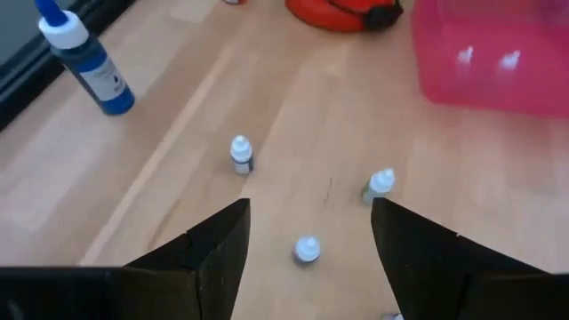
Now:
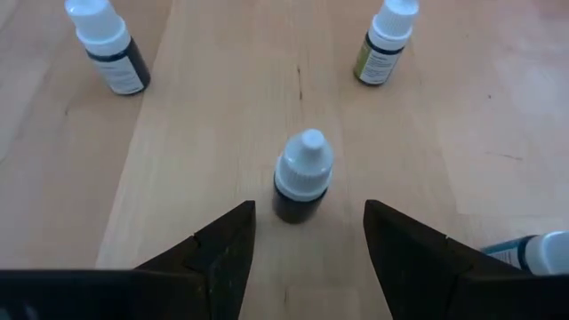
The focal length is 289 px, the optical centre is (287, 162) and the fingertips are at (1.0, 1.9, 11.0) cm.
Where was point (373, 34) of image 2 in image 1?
[371, 183]
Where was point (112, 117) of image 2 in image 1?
[232, 184]
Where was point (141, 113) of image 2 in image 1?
[245, 184]
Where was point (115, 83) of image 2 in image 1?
[238, 169]
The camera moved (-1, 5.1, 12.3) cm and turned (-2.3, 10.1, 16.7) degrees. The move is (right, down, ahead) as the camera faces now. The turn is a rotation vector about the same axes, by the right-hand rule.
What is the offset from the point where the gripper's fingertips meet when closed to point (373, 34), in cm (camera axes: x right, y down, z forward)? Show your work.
Same point in image 1: (371, 183)
Lens distortion: small
Without the rotation = (371, 183) rotated by (2.3, -10.1, -16.7) degrees = (319, 154)
Disparity in y = 154 - 34 = 120 px
Pixels from centre = 154 - 162 = -8 px
Depth = (focal length * move down - pixels from centre * move ahead) / disparity = (289 * 5.1 - (-8) * 12.3) / 120 = (1473.9 - (-98.4)) / 120 = 1572.3 / 120 = 13.1 cm
Right of the camera = (x - centre x) * depth / focal length = (373 - 287) * 13.1 / 289 = 3.9 cm
Down from the camera = (y - centre y) * depth / focal length = (34 - 162) * 13.1 / 289 = -5.8 cm
Offset = (right, down, depth) - fingertips = (3.9, -5.8, 13.1) - (1.0, 1.9, 11.0) = (2.9, -7.7, 2.1) cm
Would the fingertips close on that exact spot? no
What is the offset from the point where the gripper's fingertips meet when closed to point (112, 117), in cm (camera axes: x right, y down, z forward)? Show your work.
Same point in image 1: (232, 184)
Lens distortion: small
Without the rotation = (232, 184) rotated by (2.3, -10.1, -16.7) degrees = (185, 196)
Disparity in y = 196 - 117 = 79 px
Pixels from centre = 196 - 162 = 34 px
Depth = (focal length * move down - pixels from centre * move ahead) / disparity = (289 * 5.1 - 34 * 12.3) / 79 = (1473.9 - 418.2) / 79 = 1055.7 / 79 = 13.4 cm
Right of the camera = (x - centre x) * depth / focal length = (112 - 287) * 13.4 / 289 = -8.1 cm
Down from the camera = (y - centre y) * depth / focal length = (117 - 162) * 13.4 / 289 = -2.1 cm
Offset = (right, down, depth) - fingertips = (-8.1, -2.1, 13.4) - (1.0, 1.9, 11.0) = (-9.1, -4.0, 2.4) cm
Would the fingertips close on that exact spot? no
